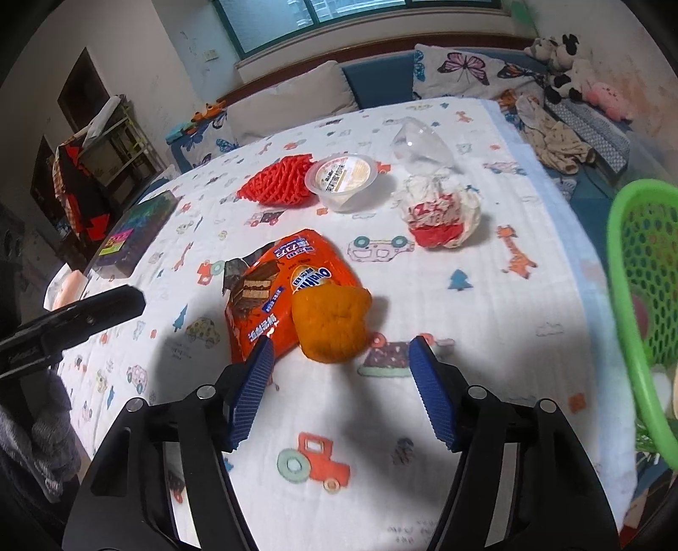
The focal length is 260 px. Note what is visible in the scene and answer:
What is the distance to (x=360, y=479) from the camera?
10.8cm

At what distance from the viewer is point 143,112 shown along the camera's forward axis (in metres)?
1.20

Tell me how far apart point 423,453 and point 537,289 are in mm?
126

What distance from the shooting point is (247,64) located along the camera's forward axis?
1.42 meters

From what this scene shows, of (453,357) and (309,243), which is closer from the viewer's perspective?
(453,357)

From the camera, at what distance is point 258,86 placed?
48.45 inches

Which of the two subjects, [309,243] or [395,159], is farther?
[395,159]

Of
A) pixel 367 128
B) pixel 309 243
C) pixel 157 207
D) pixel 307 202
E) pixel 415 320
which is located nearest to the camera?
pixel 415 320

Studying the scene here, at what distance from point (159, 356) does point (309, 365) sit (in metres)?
0.17

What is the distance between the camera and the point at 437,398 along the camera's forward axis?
3.12 inches

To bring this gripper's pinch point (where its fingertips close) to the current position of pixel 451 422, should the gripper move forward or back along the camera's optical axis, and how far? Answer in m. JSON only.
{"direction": "back", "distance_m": 0.064}

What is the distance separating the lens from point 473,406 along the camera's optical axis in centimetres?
6.8

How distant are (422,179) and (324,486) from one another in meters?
0.20

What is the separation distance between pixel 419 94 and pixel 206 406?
1180mm

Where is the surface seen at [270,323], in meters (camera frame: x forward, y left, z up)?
(0.169, 0.047, -0.033)

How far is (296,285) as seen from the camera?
176 millimetres

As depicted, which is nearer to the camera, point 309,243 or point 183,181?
point 309,243

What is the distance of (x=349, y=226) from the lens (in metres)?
0.23

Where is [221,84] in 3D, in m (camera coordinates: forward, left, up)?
(1.329, 0.835, 1.317)

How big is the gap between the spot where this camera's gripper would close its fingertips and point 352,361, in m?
0.03

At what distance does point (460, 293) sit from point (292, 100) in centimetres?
112.8

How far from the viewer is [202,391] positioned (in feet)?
0.24

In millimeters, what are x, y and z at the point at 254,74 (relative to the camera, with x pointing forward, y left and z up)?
(1486, 661, 1521)

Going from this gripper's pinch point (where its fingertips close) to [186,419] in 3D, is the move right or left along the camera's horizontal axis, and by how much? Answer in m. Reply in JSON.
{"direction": "left", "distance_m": 0.047}

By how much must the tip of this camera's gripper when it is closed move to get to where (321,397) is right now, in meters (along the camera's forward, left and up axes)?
(0.017, 0.013, -0.039)

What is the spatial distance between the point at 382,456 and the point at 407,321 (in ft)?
0.28

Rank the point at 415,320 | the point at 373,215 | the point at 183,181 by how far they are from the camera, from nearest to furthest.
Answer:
the point at 415,320
the point at 373,215
the point at 183,181
